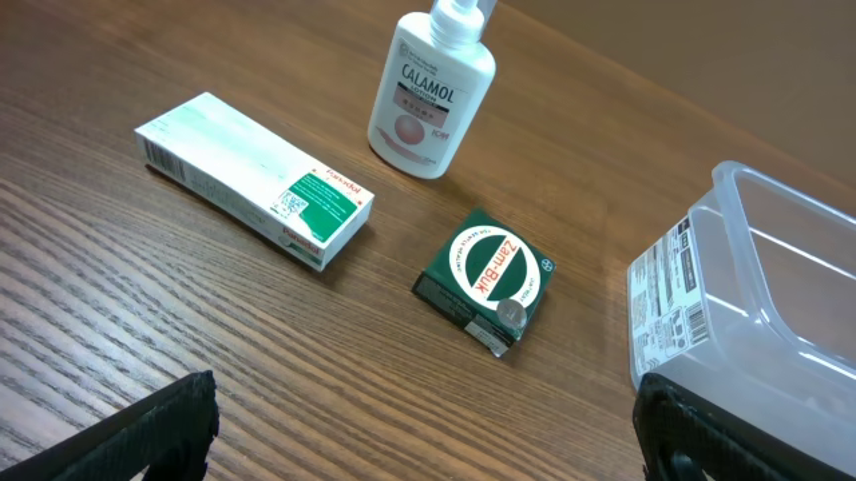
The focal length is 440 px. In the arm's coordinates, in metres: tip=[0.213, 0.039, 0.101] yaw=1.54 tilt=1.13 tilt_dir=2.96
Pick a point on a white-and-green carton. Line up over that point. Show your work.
White-and-green carton: at (304, 206)
Going straight down, the gripper lands at: (338, 478)
Error right in the image ≈ -0.039 m
Error up in the image ≈ 0.120 m
Image right, in the arm's axes = (cos(yaw), sin(yaw)) = (cos(1.54), sin(1.54)) = (0.031, 1.000)
Image up, in the arm's axes = (-sin(yaw), cos(yaw)) = (-1.000, 0.031)
Move = error right · image right + error up · image up = -0.039 · (0.031, 1.000) + 0.120 · (-1.000, 0.031) = (-0.121, -0.035) m
Target = tip + move = (0.213, 0.039) + (-0.121, -0.035) = (0.092, 0.004) m
Distance to move = √((-0.121)² + (-0.035)²) = 0.126 m
Lined up before the move (within 0.02 m)? 0.126 ≥ 0.02, so no
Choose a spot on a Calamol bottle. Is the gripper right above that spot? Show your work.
Calamol bottle: at (442, 66)
Going straight down, the gripper lands at: (338, 478)
Error right in the image ≈ 0.017 m
Error up in the image ≈ 0.192 m
Image right, in the arm's axes = (cos(yaw), sin(yaw)) = (cos(1.54), sin(1.54)) = (0.031, 1.000)
Image up, in the arm's axes = (-sin(yaw), cos(yaw)) = (-1.000, 0.031)
Move = error right · image right + error up · image up = 0.017 · (0.031, 1.000) + 0.192 · (-1.000, 0.031) = (-0.191, 0.023) m
Target = tip + move = (0.213, 0.039) + (-0.191, 0.023) = (0.022, 0.062) m
Distance to move = √((-0.191)² + 0.023²) = 0.192 m
Lined up (within 0.02 m)? 0.192 ≥ 0.02, so no
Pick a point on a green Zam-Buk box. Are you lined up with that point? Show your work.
Green Zam-Buk box: at (483, 282)
Going straight down, the gripper lands at: (338, 478)
Error right in the image ≈ 0.063 m
Error up in the image ≈ 0.097 m
Image right, in the arm's axes = (cos(yaw), sin(yaw)) = (cos(1.54), sin(1.54)) = (0.031, 1.000)
Image up, in the arm's axes = (-sin(yaw), cos(yaw)) = (-1.000, 0.031)
Move = error right · image right + error up · image up = 0.063 · (0.031, 1.000) + 0.097 · (-1.000, 0.031) = (-0.095, 0.066) m
Target = tip + move = (0.213, 0.039) + (-0.095, 0.066) = (0.118, 0.105) m
Distance to move = √((-0.095)² + 0.066²) = 0.116 m
Lined up (within 0.02 m)? 0.116 ≥ 0.02, so no
